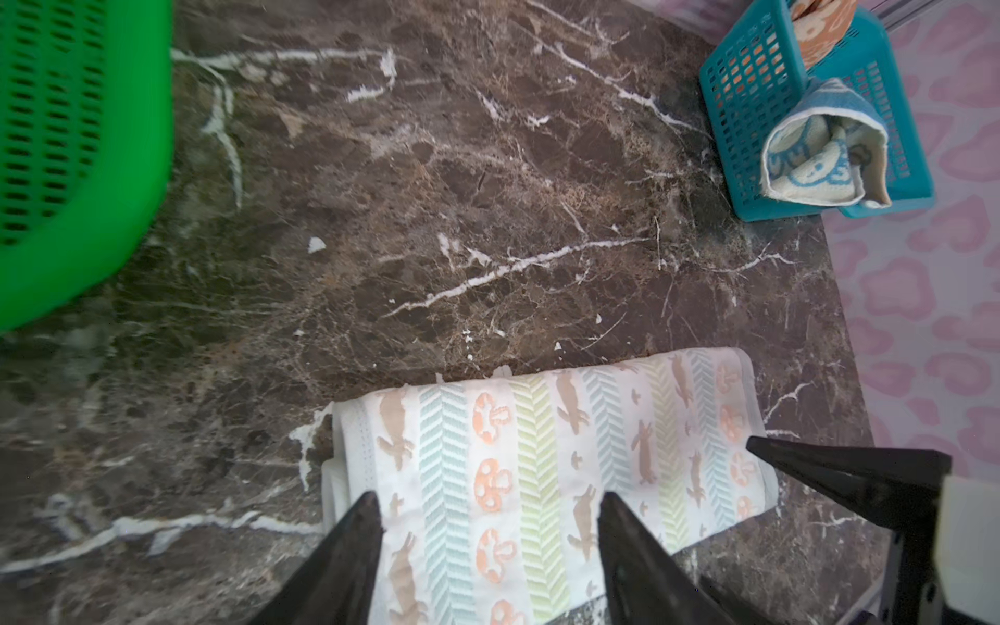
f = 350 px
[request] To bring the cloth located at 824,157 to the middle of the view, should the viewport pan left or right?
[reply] Right
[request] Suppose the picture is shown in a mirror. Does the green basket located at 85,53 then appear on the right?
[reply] Yes
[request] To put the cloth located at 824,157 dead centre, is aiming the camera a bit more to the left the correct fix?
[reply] No
